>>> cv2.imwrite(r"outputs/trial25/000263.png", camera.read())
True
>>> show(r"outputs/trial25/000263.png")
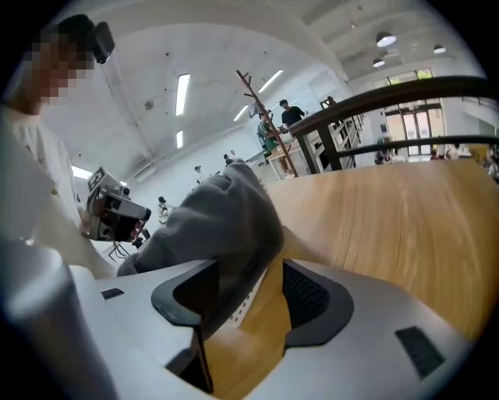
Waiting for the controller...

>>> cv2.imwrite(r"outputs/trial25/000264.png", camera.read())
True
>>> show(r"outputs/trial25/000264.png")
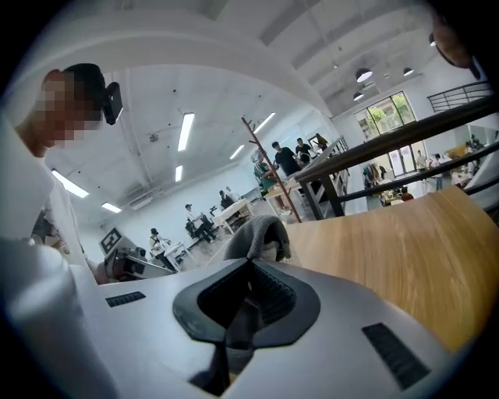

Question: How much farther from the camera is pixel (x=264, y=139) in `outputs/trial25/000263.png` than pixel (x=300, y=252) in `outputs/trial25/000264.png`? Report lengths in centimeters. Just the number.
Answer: 202.7

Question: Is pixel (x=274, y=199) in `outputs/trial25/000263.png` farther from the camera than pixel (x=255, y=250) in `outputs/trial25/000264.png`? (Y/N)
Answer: Y.

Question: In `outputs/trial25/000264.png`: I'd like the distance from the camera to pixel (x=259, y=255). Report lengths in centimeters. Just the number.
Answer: 10.3

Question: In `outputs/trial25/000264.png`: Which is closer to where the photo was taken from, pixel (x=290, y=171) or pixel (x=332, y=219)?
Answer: pixel (x=332, y=219)

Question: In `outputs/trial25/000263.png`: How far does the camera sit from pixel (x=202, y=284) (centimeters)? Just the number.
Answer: 8.0

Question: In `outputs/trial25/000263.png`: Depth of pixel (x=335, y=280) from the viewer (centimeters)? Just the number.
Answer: 6.0

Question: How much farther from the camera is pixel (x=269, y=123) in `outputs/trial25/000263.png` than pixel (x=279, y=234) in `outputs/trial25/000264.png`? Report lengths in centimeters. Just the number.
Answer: 80.1

